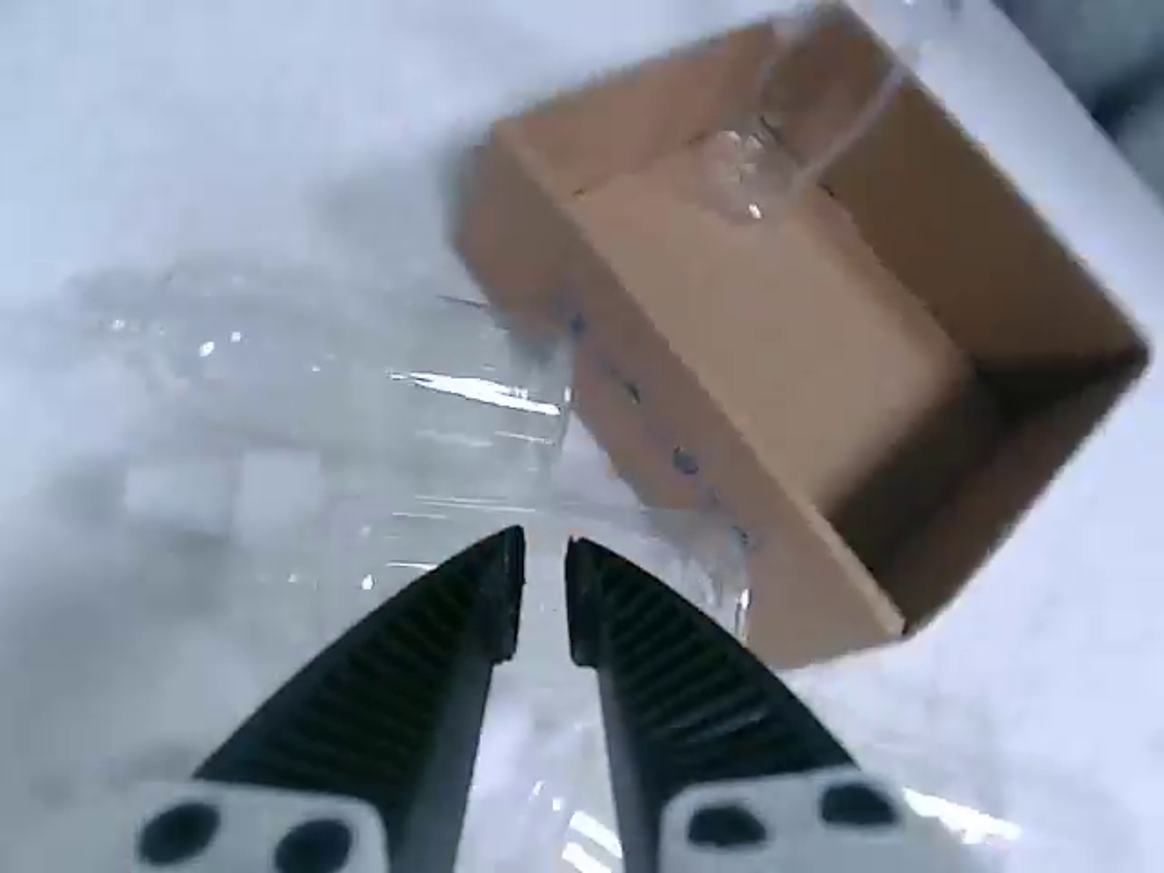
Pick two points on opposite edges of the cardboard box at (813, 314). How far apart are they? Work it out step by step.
Actual span ≈ 17.3 cm
Edge pixels: (627, 68), (992, 551)
Span in the image = √((992 - 627)² + (551 - 68)²) = 605 px
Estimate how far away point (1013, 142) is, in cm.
40.7
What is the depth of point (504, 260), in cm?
24.7
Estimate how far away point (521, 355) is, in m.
0.26
